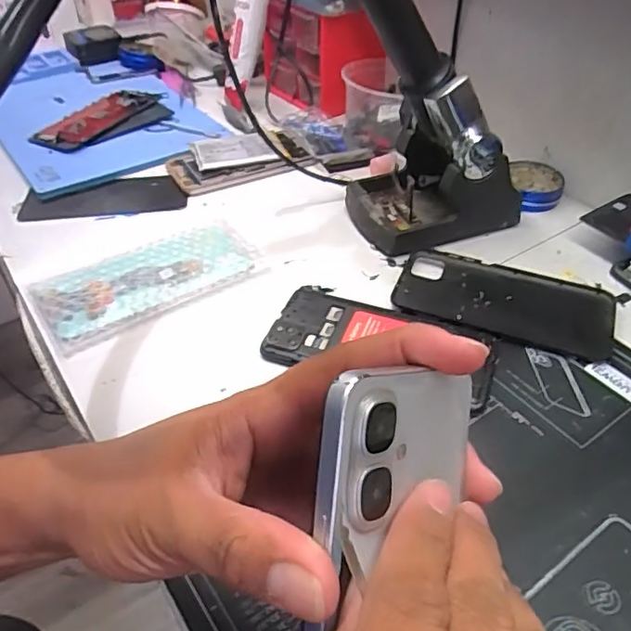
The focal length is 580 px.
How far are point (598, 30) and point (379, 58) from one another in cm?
23.7

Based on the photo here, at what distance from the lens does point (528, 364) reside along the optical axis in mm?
404

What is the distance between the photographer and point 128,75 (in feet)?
2.60

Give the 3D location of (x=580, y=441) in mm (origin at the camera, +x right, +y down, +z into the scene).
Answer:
(163, 77, 354)

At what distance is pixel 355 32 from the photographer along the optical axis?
0.64m

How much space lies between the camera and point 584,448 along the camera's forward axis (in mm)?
351

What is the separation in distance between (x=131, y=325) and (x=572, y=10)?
0.48 meters

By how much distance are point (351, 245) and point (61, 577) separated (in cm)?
95.2

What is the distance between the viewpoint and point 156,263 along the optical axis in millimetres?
469

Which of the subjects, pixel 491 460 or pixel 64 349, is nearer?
pixel 491 460

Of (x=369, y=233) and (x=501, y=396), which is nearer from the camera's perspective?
(x=501, y=396)

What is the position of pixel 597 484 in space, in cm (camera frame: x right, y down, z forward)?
(16.2, 9.7, 33.2)

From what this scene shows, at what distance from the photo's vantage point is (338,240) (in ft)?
1.70

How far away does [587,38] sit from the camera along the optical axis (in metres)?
0.52

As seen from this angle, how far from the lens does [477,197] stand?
19.20 inches

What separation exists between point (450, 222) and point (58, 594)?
1013mm

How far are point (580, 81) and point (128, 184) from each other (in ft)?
1.48

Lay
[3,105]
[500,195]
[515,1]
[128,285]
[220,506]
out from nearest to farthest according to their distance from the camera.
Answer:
[220,506]
[128,285]
[500,195]
[515,1]
[3,105]

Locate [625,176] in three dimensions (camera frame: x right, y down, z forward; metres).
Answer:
(0.277, -0.124, 0.515)

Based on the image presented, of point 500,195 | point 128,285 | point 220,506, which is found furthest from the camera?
point 500,195

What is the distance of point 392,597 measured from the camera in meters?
0.15

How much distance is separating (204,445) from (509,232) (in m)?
0.41
